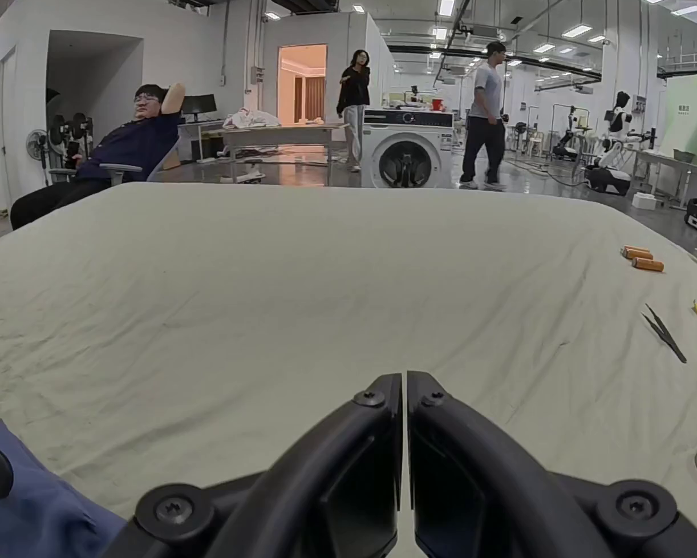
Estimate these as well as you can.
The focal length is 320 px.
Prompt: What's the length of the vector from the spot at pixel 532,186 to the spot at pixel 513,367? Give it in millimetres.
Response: 4449 millimetres

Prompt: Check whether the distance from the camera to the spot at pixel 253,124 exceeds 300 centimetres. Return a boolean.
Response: false

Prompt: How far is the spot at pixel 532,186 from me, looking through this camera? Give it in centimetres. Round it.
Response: 384 centimetres

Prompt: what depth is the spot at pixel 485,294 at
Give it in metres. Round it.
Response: 0.44 metres

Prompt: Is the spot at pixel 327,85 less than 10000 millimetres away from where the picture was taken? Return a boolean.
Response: true

